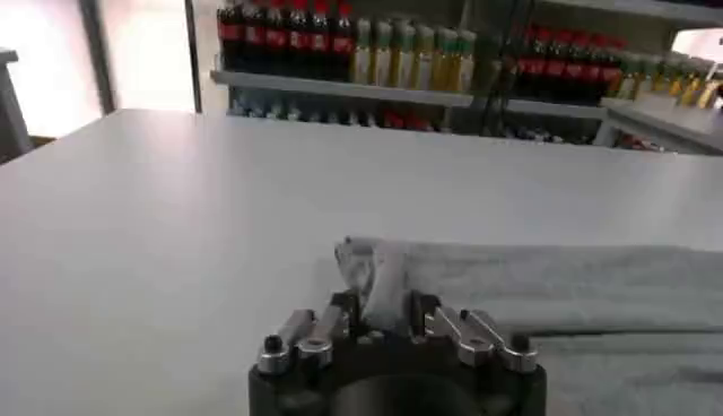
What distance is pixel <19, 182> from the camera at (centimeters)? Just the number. 31.9
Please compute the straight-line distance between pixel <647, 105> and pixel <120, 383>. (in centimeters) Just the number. 140.4
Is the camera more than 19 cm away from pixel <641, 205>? yes
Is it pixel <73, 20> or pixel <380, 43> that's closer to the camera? pixel <380, 43>
